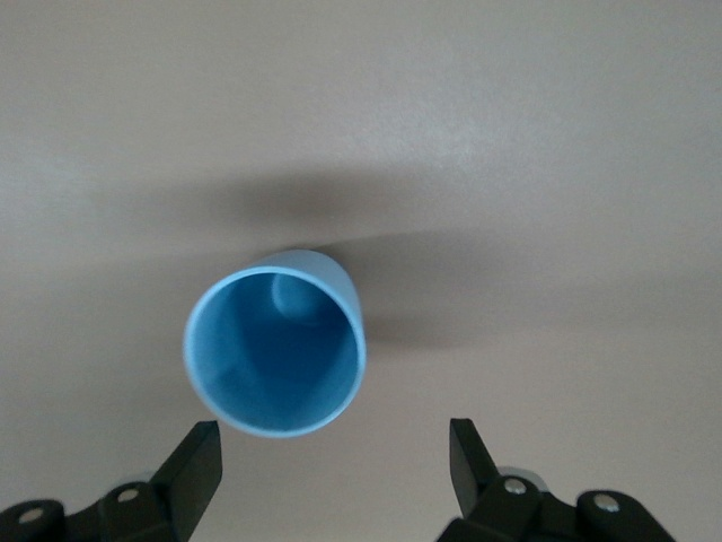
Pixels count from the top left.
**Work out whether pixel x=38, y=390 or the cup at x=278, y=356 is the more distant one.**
Pixel x=38, y=390

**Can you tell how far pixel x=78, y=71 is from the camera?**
26.6 cm

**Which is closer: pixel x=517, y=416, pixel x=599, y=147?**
Pixel x=599, y=147

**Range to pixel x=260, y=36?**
25.9 cm

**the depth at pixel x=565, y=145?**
26.9 cm

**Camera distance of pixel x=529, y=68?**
26.0 cm

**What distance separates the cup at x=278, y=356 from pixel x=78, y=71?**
21.3 cm

